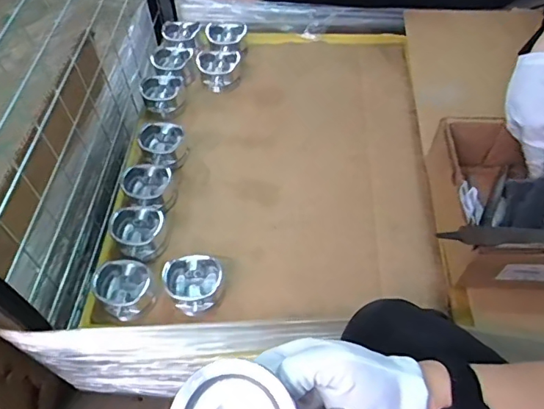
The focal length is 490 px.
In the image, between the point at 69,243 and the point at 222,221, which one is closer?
the point at 69,243

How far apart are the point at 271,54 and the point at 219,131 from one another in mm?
228

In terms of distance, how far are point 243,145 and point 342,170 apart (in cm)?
16.5

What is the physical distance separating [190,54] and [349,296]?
1.710 feet

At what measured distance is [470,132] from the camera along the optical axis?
65.7 centimetres

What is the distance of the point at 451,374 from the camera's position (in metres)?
0.350

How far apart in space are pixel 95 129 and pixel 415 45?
2.135 feet

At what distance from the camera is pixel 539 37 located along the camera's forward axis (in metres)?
0.651

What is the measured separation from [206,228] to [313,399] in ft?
1.344

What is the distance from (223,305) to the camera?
2.173 feet

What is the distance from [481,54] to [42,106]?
31.81 inches

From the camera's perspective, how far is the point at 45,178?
0.571 m

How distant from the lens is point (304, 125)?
830 millimetres

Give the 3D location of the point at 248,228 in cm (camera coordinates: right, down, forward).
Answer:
(-3.6, 3.4, 71.6)

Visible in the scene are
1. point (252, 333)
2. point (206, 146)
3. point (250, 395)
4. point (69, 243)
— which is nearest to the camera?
point (250, 395)

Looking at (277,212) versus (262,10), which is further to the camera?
(262,10)

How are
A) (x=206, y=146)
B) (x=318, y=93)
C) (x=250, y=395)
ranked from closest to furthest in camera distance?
(x=250, y=395) < (x=206, y=146) < (x=318, y=93)

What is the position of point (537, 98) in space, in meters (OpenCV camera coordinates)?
(0.309, -0.126, 0.593)

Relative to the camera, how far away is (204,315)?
65.5cm

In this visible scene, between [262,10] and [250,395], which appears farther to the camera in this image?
[262,10]

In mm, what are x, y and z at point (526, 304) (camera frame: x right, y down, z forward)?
(297, 116, 605)

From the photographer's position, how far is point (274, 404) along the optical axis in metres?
0.294

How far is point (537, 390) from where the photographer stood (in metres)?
0.362
